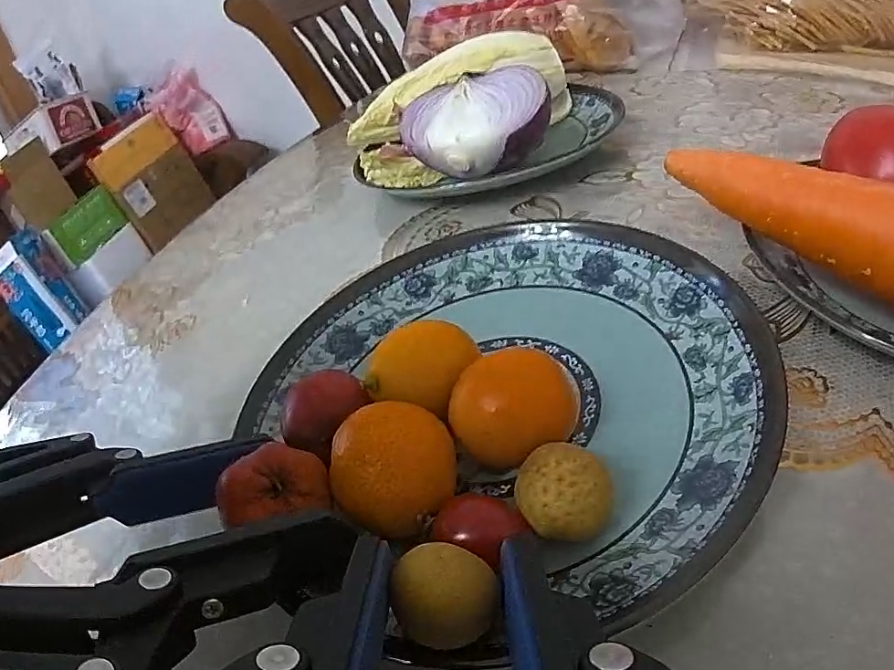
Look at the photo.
Along the viewing direction, how far away is the small red tomato at (886, 142)? Reply in plain English.
Answer:
The camera's distance to the small red tomato at (886, 142) comes out to 148 millimeters.
How much distance separates the camera from the carrot at (840, 229)? Reply in plain English.
Answer:
The carrot at (840, 229) lies at roughly 140 millimeters from the camera.
i wonder if the small tan fruit at (562, 493) is wider than 10 millimeters
Answer yes or no.
Answer:
Yes
What distance is the red fruit at (277, 480) from the camera at? Reply in plain English.
Answer:
Looking through the camera, the red fruit at (277, 480) is about 139 millimeters away.
